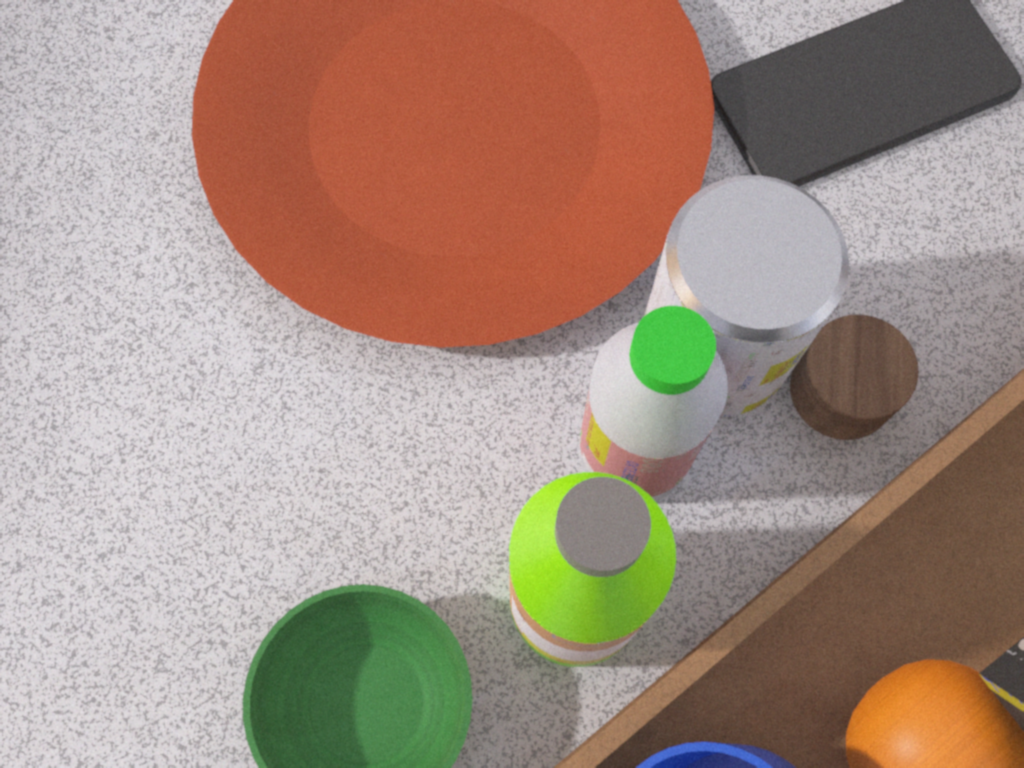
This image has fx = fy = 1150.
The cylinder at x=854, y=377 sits 21 inches from the camera.
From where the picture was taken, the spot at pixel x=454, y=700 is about 19 inches away.
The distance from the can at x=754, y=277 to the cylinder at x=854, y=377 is 4 inches.
